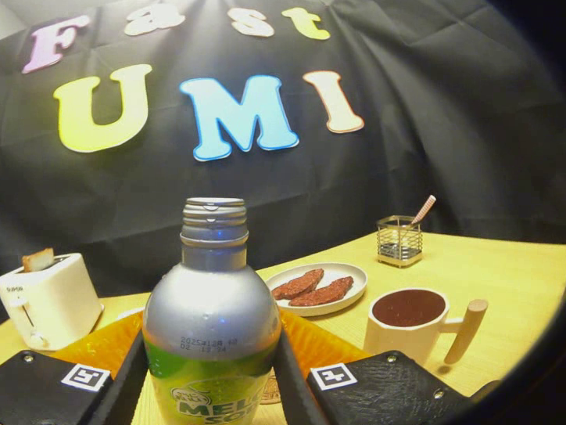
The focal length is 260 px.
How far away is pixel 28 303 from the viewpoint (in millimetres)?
204

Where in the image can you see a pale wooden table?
[495, 262]

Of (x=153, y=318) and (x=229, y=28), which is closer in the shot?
(x=153, y=318)

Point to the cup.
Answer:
(413, 329)

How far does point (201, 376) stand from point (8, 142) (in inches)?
33.79

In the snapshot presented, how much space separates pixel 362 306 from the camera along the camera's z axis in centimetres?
36.1

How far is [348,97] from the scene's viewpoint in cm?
84.8

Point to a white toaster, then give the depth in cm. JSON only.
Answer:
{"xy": [48, 301], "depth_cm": 22.6}

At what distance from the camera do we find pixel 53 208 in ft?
1.52

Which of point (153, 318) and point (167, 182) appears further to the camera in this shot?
point (167, 182)

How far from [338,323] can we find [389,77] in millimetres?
1054

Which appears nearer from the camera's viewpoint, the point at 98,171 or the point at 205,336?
the point at 205,336

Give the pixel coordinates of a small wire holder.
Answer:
(400, 239)

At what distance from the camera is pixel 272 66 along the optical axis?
2.393 feet

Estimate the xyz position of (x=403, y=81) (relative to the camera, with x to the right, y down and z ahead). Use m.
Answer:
(0.542, -0.586, 0.831)

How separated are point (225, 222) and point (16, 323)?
1.406 ft

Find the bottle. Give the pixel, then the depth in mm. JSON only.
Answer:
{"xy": [211, 331], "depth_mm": 82}

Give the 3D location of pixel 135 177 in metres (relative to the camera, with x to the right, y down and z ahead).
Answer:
(-0.363, -0.103, 0.558)

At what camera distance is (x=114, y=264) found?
1.757 feet

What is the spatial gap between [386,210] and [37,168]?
1.12 metres

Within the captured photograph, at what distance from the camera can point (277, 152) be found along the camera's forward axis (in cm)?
71.2

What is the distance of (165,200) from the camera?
588mm

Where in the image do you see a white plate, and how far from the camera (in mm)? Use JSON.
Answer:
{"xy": [356, 276], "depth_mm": 448}
